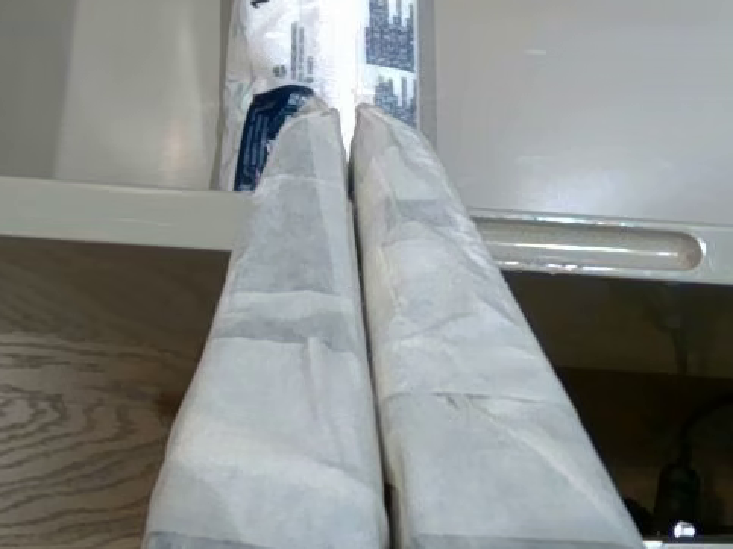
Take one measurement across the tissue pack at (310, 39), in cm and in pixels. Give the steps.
True size ~ 9.8 cm
Edges: (230, 35), (419, 45)
Apparent size = sqrt((419 - 230)**2 + (45 - 35)**2) = 189 px
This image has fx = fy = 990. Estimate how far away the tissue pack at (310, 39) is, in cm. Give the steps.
Depth = focal length * true size / apparent size = 990 * 9.8 / 189 = 51.3 cm
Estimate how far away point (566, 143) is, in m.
0.534
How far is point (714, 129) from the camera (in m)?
0.537
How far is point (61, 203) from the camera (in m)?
0.300
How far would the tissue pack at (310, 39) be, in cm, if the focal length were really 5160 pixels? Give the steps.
Depth = focal length * true size / apparent size = 5160 * 9.8 / 189 = 267.6 cm
